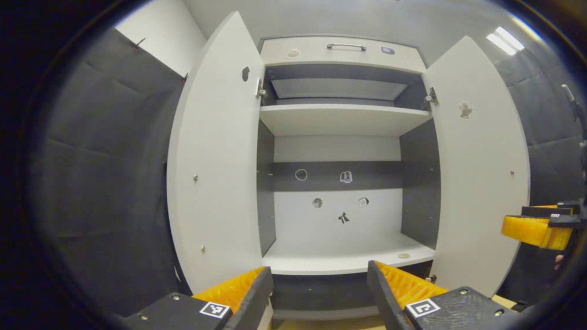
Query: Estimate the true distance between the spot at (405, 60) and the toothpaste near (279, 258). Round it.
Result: I can't see the toothpaste here.
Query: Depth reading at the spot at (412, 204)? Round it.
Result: 24 inches, roughly.
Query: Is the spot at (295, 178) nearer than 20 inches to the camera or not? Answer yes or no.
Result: No
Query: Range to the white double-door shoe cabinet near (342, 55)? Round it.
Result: Roughly 19 inches.
